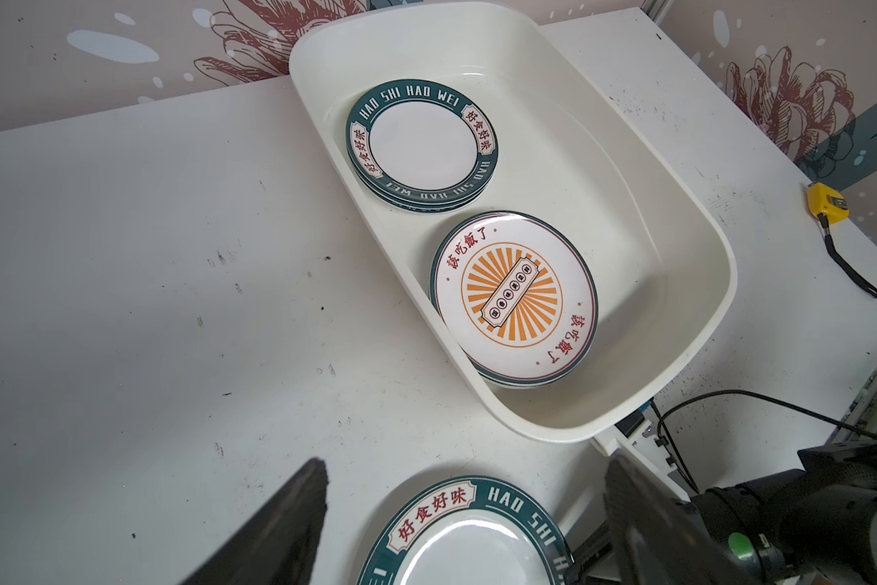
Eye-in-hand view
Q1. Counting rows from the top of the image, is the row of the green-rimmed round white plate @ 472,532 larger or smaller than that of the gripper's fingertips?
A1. Larger.

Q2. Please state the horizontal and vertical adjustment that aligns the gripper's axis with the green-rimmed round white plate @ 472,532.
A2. Right 0.2 inches, then down 8.4 inches.

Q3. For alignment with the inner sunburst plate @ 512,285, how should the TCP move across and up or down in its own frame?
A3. Right 2.0 inches, then down 3.3 inches.

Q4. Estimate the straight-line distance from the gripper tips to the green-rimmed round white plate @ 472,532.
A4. 9.2 inches.

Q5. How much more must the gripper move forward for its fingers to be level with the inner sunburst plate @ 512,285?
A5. 10.4 inches.

